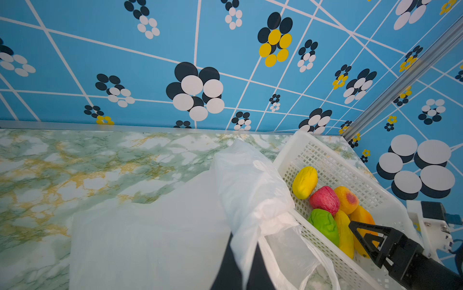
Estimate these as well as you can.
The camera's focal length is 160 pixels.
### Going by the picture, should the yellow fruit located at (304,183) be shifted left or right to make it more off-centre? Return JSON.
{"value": "right"}

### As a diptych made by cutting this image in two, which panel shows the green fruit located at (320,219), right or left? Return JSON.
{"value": "right"}

